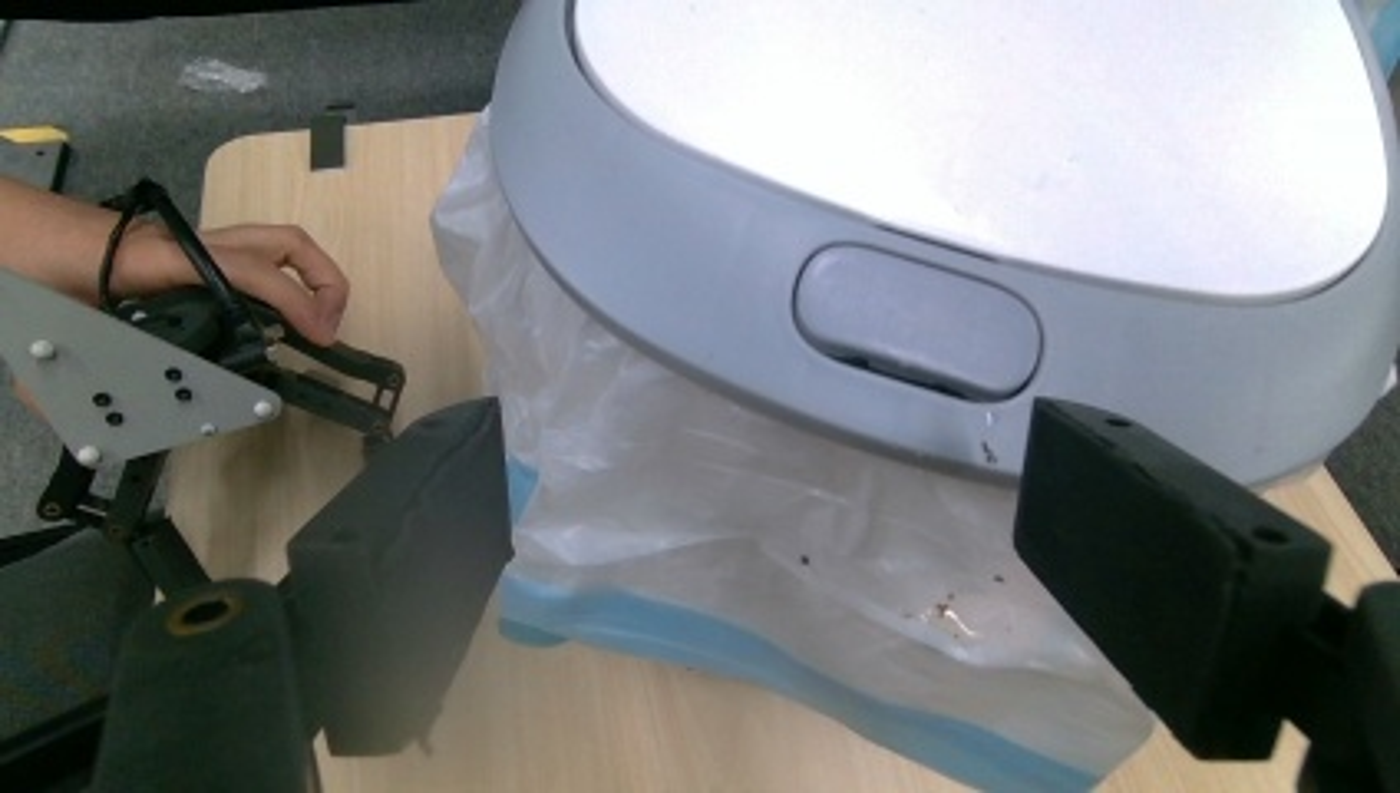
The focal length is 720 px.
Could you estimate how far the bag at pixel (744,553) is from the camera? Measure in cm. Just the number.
15.4
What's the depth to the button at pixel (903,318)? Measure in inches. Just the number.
4.6
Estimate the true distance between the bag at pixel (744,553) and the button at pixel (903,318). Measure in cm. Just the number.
6.3
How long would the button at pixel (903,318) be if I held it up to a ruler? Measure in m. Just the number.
0.040
